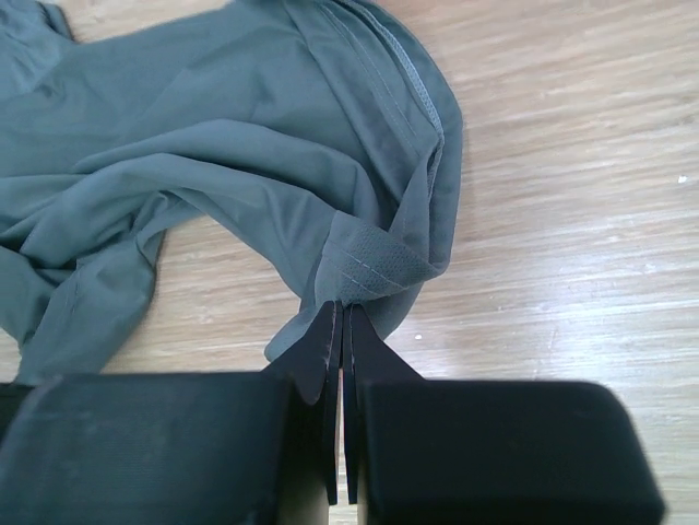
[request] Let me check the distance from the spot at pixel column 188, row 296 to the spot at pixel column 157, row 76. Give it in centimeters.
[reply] Approximately 18.2 cm.
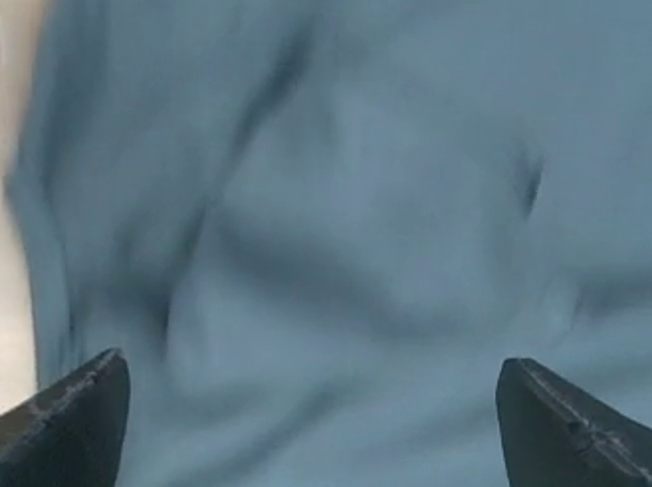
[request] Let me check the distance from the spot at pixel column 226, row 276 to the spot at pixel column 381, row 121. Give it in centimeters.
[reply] Approximately 8.3 cm.
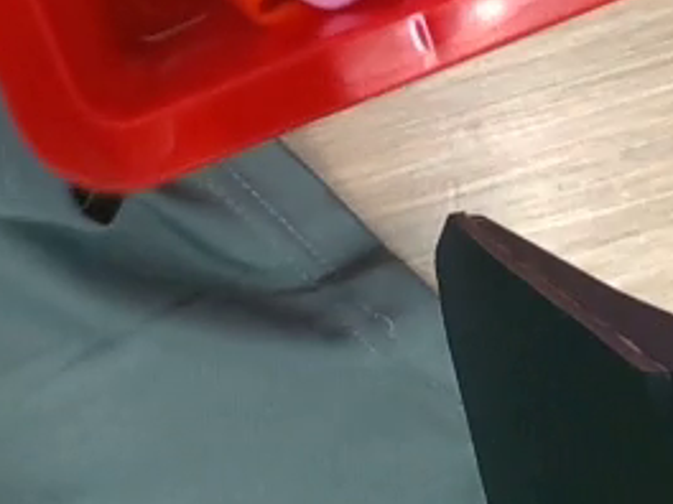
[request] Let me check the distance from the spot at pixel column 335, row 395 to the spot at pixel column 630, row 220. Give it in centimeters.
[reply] Approximately 9.1 cm.
